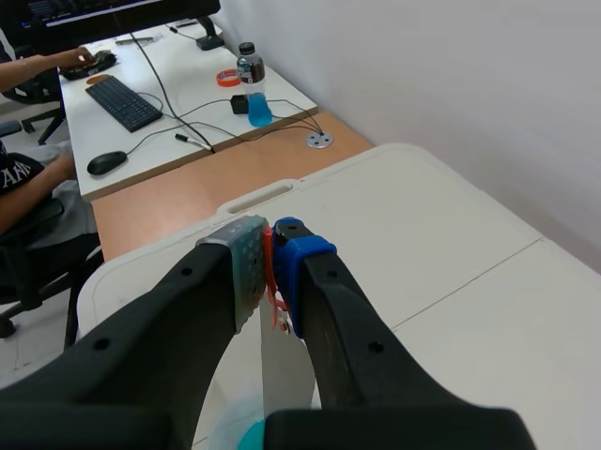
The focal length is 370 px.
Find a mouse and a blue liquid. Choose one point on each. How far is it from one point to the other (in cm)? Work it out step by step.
Mouse: at (107, 161), depth: about 96.9 cm
Blue liquid: at (259, 112), depth: about 104.3 cm
Offset across the image: about 42.3 cm
Depth offset = 104.3 - 96.9 = 7.4 cm
Total distance = sqrt(offset across the image^2 + depth offset^2) = sqrt(42.3^2 + 7.4^2) = 42.9 cm
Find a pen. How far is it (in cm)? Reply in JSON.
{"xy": [182, 138], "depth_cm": 103.6}
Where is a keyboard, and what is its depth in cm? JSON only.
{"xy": [132, 112], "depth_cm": 114.9}
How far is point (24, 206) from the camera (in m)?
0.972
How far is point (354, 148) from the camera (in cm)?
95.7
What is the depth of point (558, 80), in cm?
49.2
